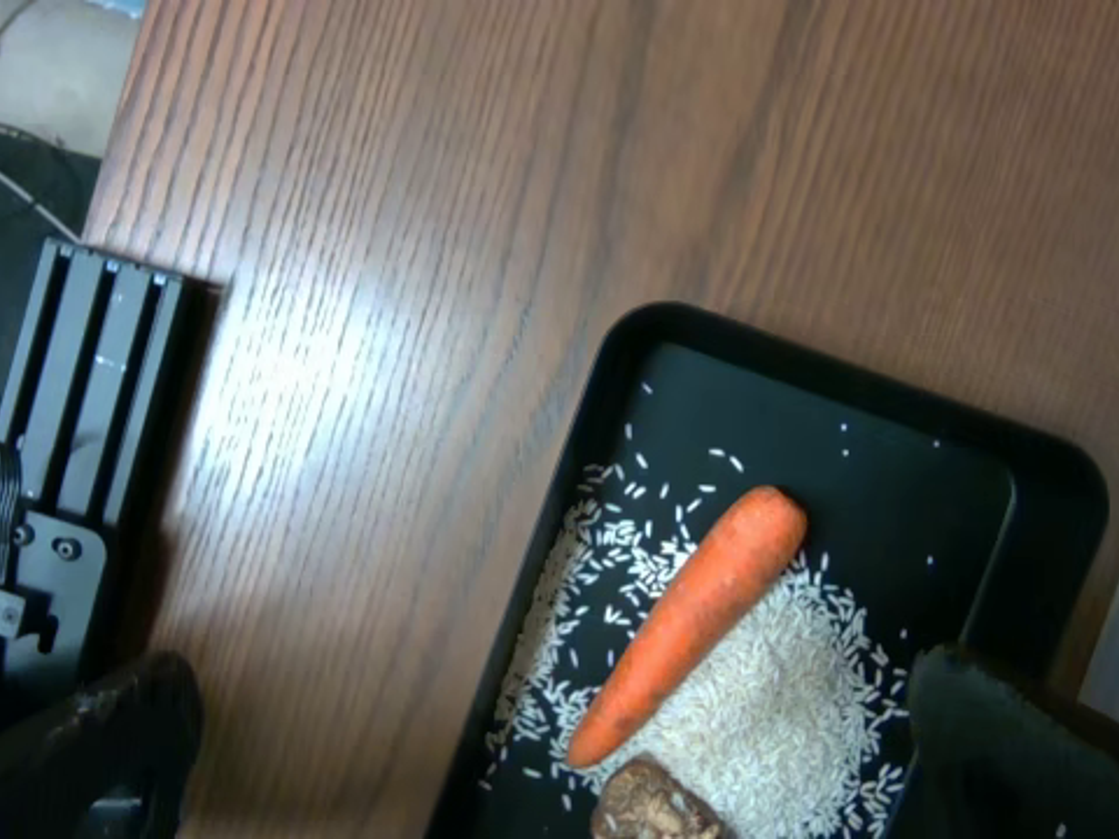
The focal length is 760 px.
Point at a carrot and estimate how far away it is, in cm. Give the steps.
Position in the image: (723, 581)
Edges: (575, 765), (788, 499)
Size in pixels = √((788 - 575)² + (765 - 499)²) = 341 px
True size ≈ 13.5 cm
Depth = focal length × true size / size in pixels = 760 × 13.5 / 341 = 30.1 cm
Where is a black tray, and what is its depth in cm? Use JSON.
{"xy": [956, 504], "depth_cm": 29.8}
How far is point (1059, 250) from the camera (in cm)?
29.7
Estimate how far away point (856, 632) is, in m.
0.30
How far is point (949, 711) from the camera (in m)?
0.09
